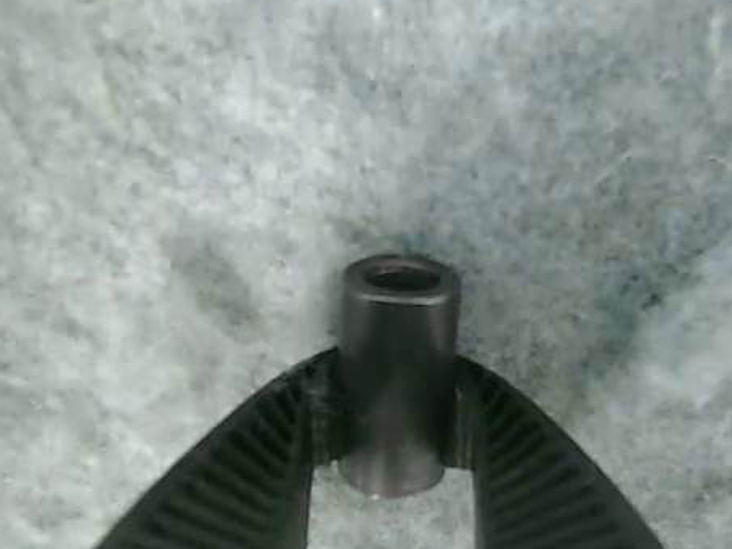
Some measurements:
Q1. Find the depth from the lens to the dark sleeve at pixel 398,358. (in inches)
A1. 4.1in

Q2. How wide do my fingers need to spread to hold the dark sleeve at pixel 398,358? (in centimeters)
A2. 1.7cm

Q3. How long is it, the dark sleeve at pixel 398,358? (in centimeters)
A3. 3.8cm

